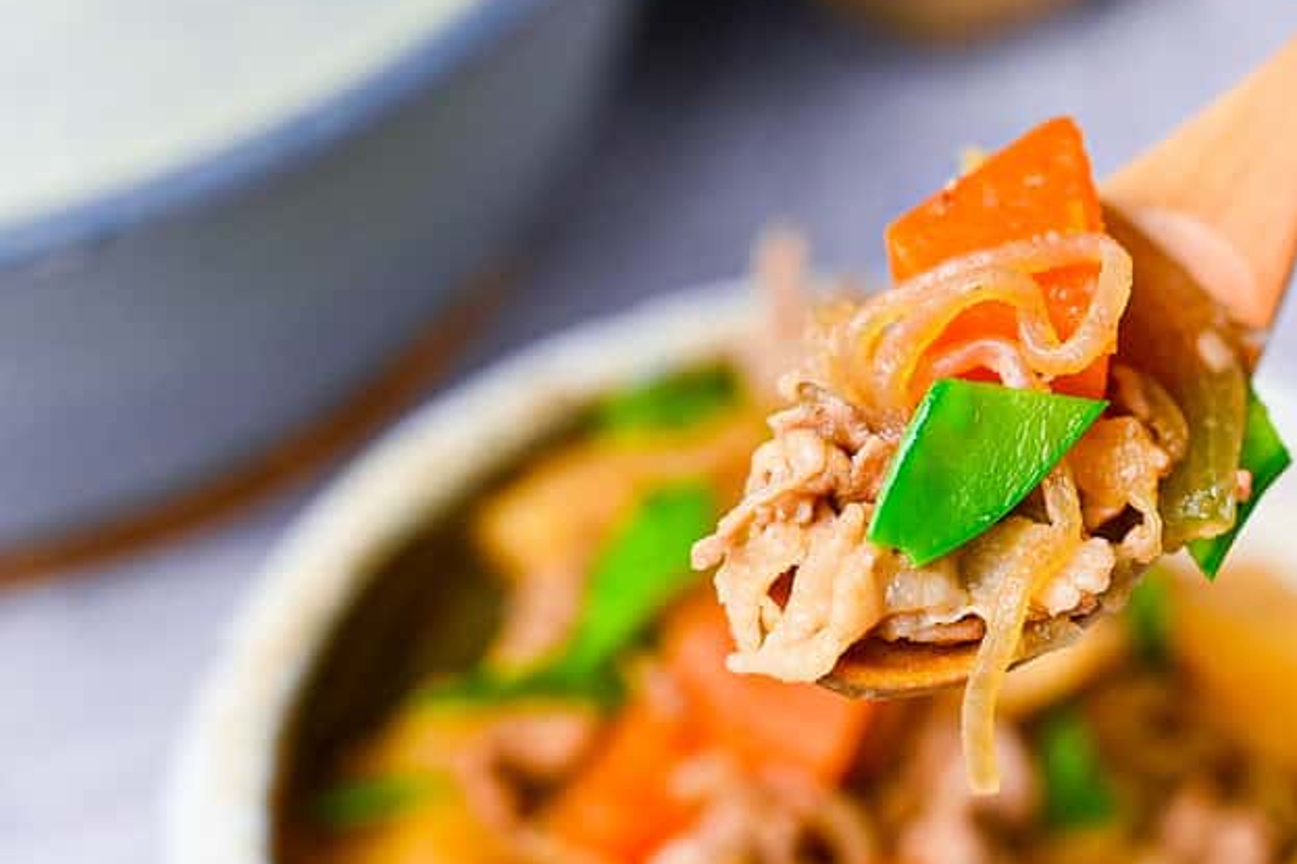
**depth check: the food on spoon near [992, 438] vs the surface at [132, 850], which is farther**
The surface at [132, 850].

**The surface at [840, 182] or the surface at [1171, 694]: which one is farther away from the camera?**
The surface at [840, 182].

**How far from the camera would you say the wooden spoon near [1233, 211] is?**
37.2cm.

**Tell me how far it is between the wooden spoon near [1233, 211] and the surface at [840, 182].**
21.4cm.

